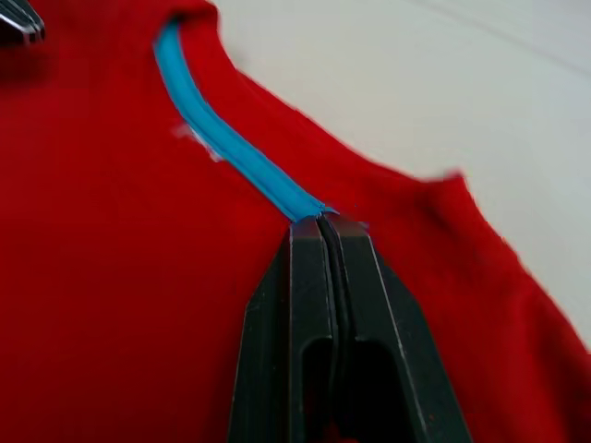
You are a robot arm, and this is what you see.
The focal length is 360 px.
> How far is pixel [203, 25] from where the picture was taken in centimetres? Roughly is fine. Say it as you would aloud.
Fourteen centimetres
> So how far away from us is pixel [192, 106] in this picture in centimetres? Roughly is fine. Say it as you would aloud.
Twelve centimetres
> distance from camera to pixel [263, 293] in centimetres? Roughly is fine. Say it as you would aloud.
Seven centimetres
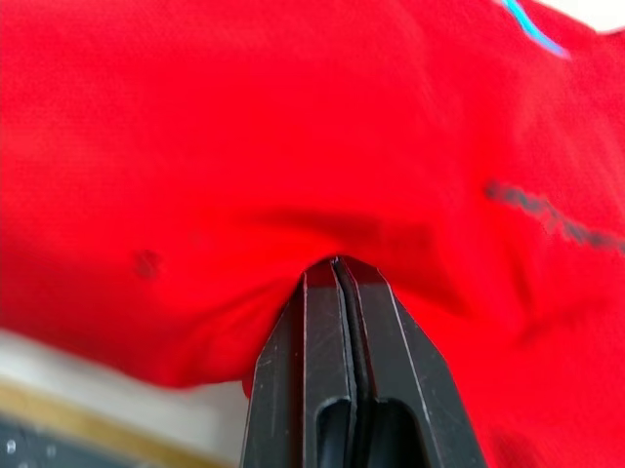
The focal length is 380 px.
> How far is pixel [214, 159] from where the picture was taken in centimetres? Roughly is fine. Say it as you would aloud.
Nine centimetres
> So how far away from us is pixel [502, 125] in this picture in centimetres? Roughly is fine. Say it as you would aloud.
Eleven centimetres
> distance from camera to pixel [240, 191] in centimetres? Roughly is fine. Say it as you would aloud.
Nine centimetres
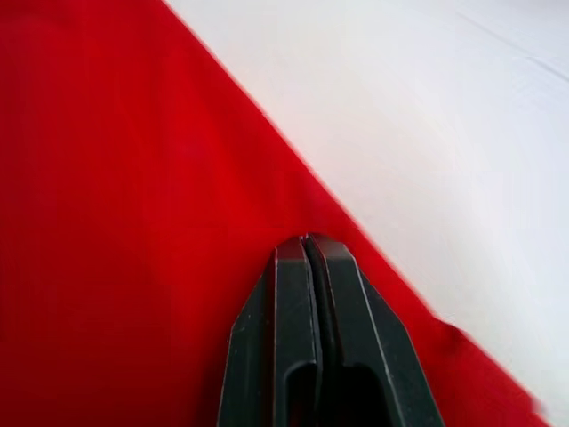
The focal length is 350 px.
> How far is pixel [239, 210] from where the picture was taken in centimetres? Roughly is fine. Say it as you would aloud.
Ten centimetres
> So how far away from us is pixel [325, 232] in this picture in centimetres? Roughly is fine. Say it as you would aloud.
Ten centimetres
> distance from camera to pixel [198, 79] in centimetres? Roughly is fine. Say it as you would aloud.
Thirteen centimetres
